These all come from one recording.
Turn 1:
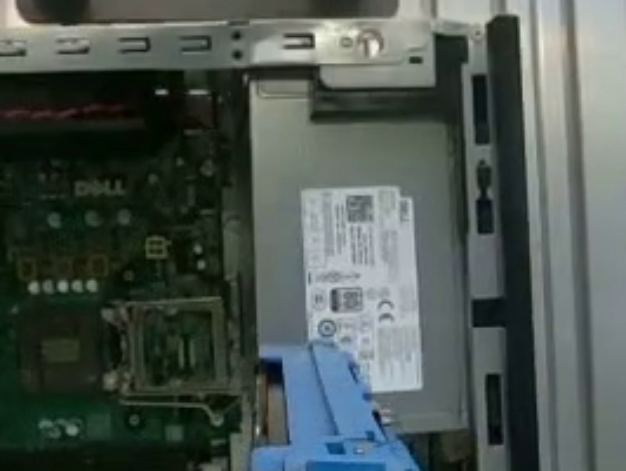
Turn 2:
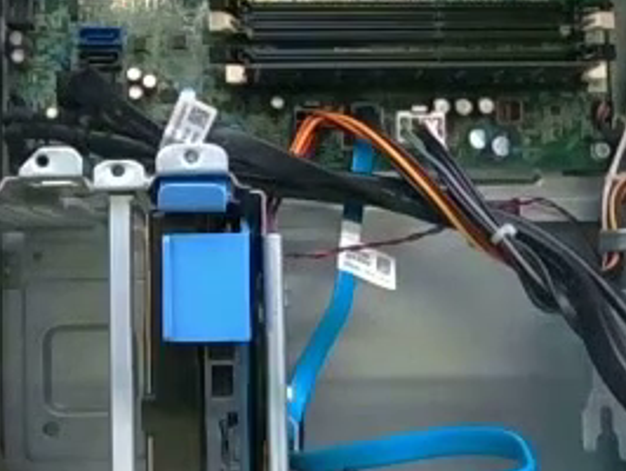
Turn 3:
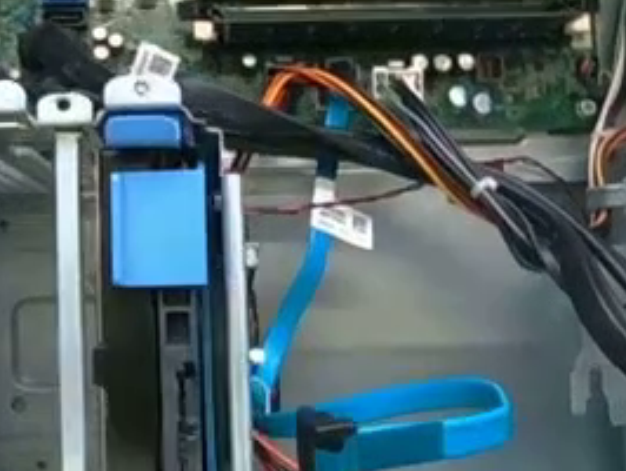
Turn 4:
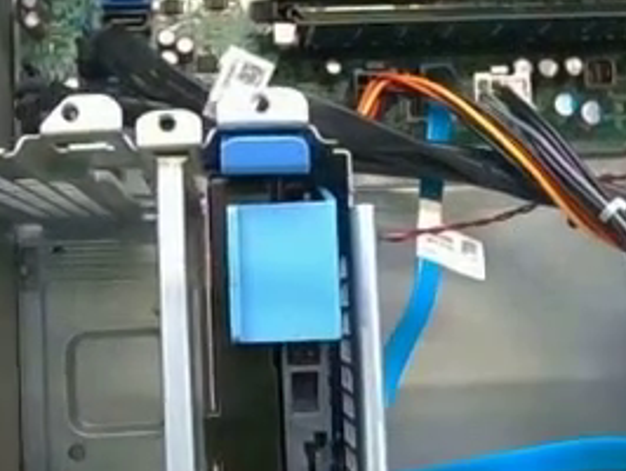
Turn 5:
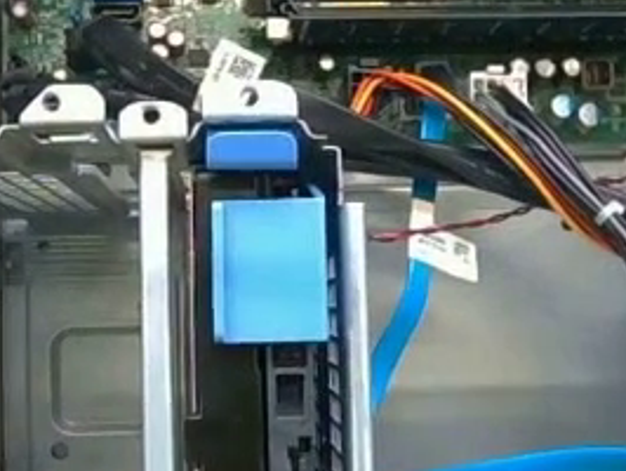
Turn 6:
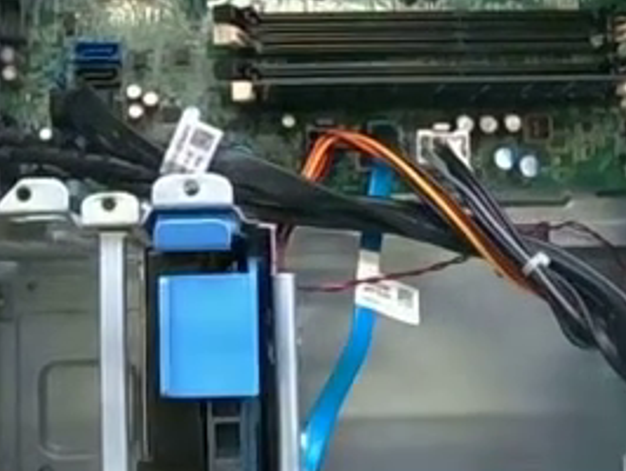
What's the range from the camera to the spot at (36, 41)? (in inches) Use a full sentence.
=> From the viewpoint of this photo, the spot at (36, 41) is 13 in away.
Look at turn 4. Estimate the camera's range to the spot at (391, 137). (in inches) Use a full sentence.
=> The distance between the lens and the spot at (391, 137) is 10 in.
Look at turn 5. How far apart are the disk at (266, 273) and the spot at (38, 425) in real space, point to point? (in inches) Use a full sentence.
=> The 3D distance between the disk at (266, 273) and the spot at (38, 425) comes to 7 in.
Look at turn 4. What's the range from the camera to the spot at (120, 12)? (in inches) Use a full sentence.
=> The range from the camera to the spot at (120, 12) is 12 in.
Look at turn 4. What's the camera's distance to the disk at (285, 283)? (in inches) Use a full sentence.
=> The distance between the lens and the disk at (285, 283) is 7 in.
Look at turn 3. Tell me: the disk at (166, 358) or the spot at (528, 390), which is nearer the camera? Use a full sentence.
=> Checking the disk at (166, 358) against the spot at (528, 390), the one with less depth is the disk at (166, 358).
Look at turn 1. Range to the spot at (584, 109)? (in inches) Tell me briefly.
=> The spot at (584, 109) sits 21 in from the camera.
